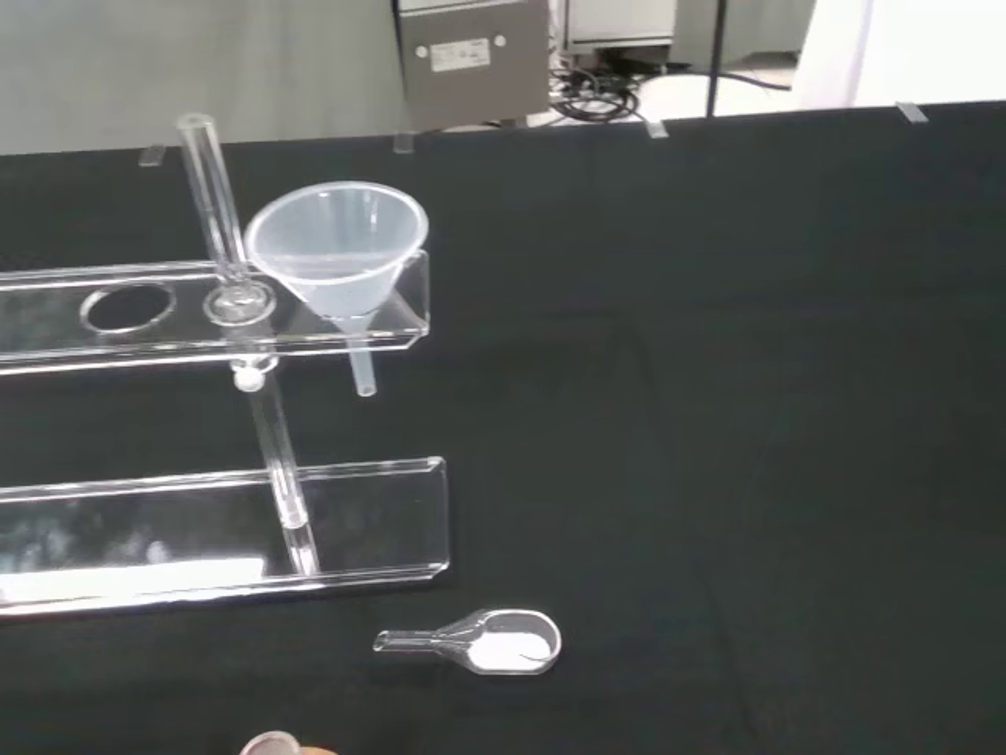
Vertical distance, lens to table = 19.2 in.
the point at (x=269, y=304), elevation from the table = 7.2 in.
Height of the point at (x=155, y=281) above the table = 7.3 in.
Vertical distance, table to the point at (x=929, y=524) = 0.0 in.
